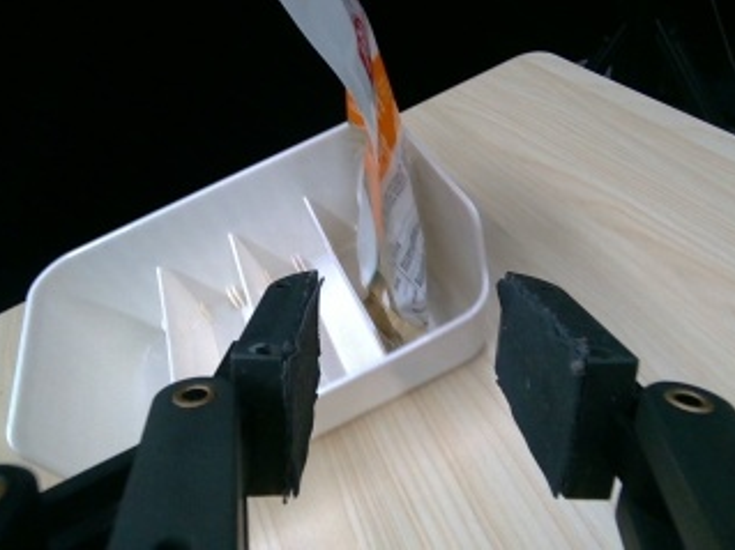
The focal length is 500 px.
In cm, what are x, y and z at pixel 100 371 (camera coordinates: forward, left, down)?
(30.1, 16.3, 5.9)

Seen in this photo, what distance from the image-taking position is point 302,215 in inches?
13.18

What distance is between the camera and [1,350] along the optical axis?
0.411 meters

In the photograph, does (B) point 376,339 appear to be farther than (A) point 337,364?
No

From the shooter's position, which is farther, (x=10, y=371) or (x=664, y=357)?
(x=10, y=371)

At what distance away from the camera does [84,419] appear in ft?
0.870

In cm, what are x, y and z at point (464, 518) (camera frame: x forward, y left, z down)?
(23.1, -4.4, 11.3)

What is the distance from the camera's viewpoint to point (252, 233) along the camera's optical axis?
12.95 inches

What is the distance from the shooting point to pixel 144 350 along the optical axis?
1.119 feet

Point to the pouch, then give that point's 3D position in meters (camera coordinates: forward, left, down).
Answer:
(381,159), at (0.240, -0.006, -0.055)

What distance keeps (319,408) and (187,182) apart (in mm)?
875

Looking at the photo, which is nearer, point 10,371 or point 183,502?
point 183,502

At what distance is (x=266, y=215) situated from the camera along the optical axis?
12.77 inches

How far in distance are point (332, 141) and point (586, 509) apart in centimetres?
23.8

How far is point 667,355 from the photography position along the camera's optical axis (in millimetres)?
255

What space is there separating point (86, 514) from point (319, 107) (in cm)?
98.9

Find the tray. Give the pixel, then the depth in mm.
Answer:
[93, 279], 308 mm

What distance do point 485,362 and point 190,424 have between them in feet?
0.783

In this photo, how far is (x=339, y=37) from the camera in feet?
0.618
